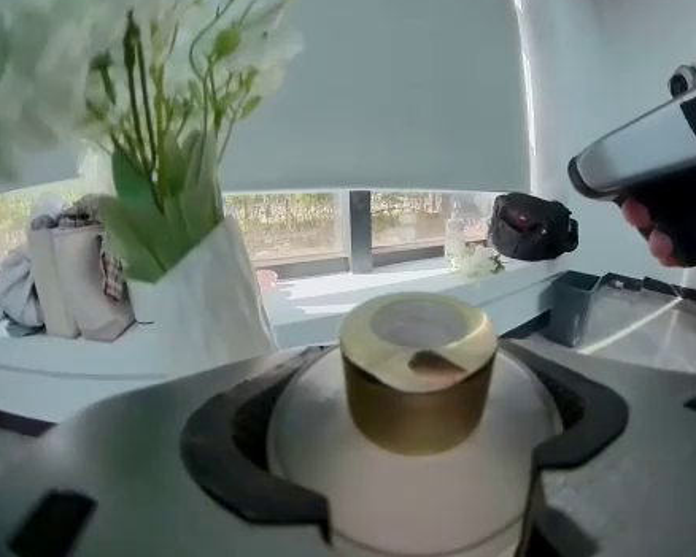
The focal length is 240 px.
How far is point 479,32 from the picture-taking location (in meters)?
0.616

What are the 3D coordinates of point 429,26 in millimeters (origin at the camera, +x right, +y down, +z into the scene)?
(262, -976, 579)

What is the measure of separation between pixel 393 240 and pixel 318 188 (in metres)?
0.429

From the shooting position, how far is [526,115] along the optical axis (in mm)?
811

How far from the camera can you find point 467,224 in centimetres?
110.4

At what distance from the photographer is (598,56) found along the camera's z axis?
60.8 cm

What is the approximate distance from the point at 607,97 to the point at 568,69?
73.2 cm

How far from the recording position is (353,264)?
0.859 metres

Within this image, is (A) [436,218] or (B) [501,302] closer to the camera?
(B) [501,302]

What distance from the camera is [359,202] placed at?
2.590 feet

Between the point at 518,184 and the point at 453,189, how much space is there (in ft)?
1.467

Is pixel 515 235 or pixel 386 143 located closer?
pixel 386 143

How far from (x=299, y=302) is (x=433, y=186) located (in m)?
0.606

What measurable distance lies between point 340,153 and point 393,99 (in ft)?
0.908

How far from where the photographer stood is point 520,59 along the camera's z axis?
0.699 metres

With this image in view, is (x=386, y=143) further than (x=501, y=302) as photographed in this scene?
No

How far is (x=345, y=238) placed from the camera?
0.886m

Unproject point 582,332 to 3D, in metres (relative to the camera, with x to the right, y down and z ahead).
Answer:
(1.049, 0.313, 0.795)

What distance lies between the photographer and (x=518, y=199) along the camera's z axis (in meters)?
0.771

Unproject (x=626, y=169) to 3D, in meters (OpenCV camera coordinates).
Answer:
(0.125, -0.045, 0.055)

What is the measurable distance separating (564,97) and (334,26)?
1114mm
